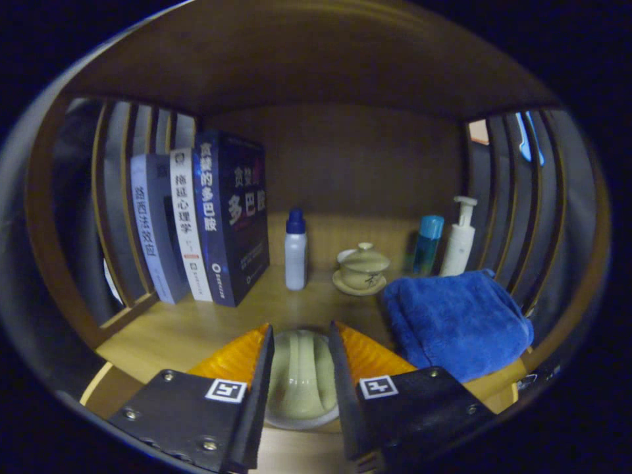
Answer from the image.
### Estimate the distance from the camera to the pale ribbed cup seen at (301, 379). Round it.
12 cm

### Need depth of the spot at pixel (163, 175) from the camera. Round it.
23 cm

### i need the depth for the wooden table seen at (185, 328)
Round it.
22 cm

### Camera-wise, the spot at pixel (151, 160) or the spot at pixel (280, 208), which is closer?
The spot at pixel (151, 160)

